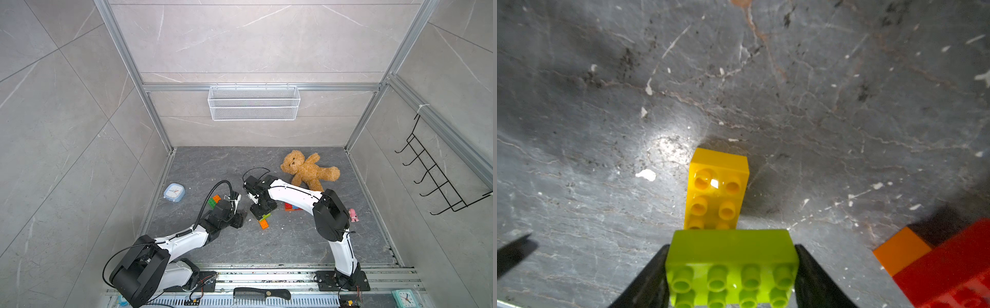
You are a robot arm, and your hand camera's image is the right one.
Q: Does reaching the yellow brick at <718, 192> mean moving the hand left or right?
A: left
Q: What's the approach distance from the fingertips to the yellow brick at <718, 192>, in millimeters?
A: around 16 mm
